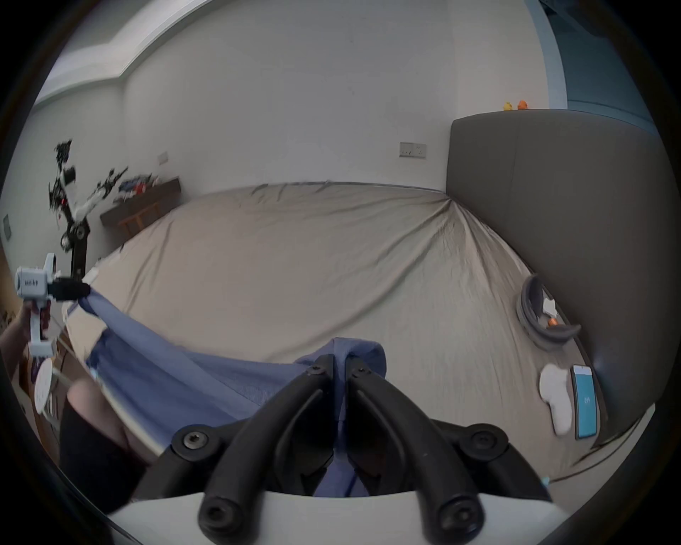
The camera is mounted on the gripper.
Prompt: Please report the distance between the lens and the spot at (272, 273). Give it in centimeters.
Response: Looks like 47.0 centimeters.

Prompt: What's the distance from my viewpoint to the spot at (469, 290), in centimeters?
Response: Roughly 39.5 centimeters from the viewpoint.

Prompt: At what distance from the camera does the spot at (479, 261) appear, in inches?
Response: About 19.0 inches from the camera.

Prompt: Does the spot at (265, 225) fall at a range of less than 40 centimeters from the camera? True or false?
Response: false

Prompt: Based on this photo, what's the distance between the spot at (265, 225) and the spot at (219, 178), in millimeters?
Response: That's roughly 1111 millimeters.

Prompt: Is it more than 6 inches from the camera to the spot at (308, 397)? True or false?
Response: false

